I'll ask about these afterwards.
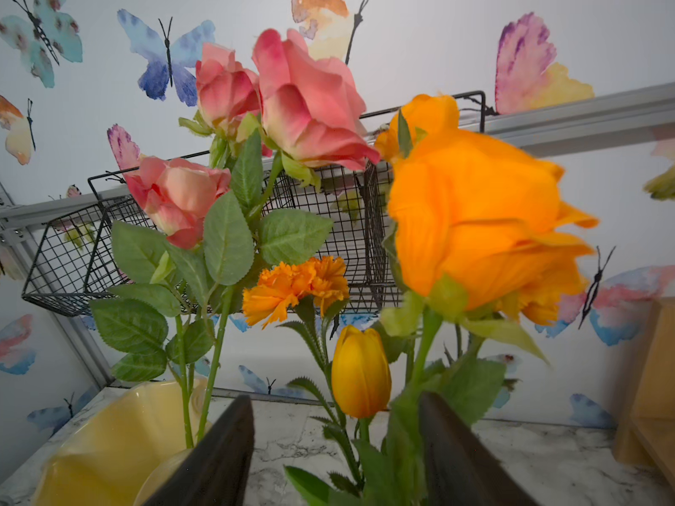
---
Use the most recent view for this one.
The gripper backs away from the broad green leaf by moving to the right.
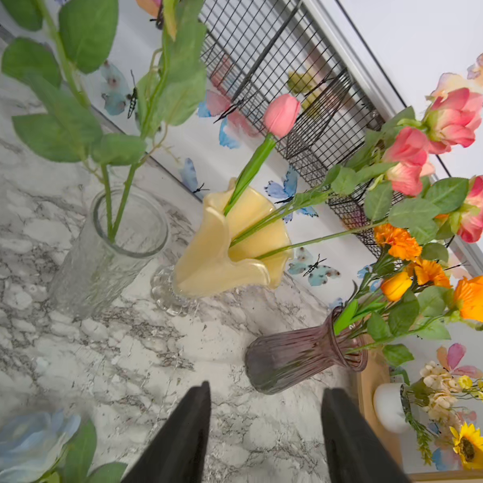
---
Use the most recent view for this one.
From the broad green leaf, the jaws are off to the right as seen in the photo.
